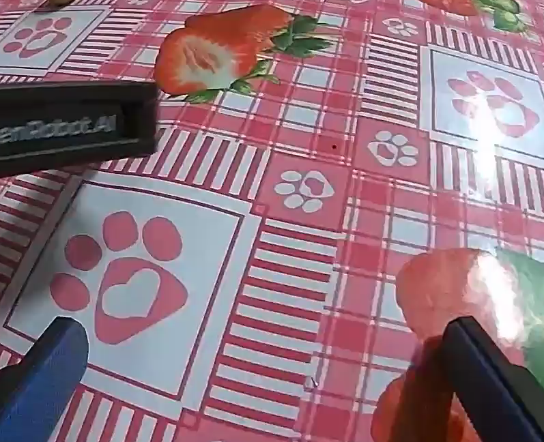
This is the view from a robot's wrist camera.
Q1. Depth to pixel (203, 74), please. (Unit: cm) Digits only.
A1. 17.8

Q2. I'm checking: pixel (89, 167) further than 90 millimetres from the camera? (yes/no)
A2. Yes.

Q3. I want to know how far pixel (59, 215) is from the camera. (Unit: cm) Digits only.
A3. 13.6

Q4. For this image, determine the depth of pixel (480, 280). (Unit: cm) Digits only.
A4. 12.4

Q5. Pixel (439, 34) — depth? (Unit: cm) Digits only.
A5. 20.2

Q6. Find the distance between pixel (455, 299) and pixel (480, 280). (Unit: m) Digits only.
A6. 0.013

